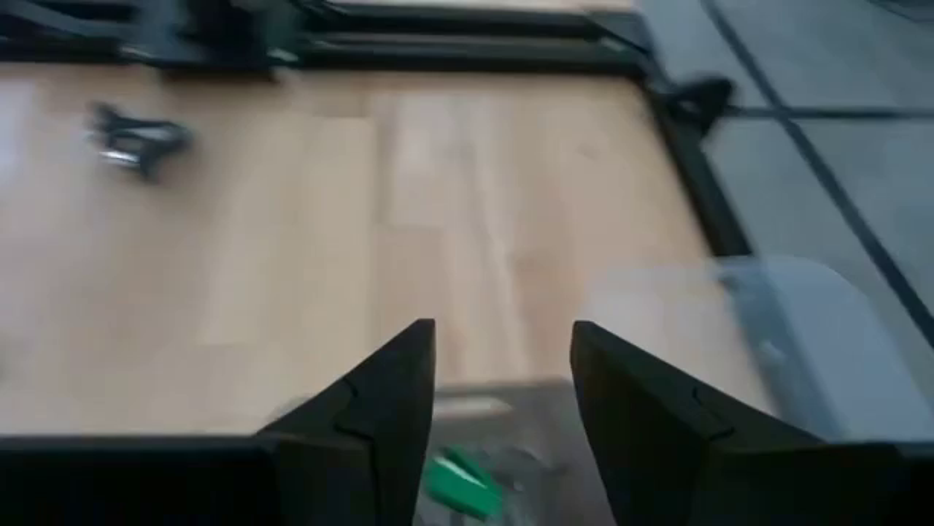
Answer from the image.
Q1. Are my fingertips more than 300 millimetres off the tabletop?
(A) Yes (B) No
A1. B

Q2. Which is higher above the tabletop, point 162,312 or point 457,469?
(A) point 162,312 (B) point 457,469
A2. B

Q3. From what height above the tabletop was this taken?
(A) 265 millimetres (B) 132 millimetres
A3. A

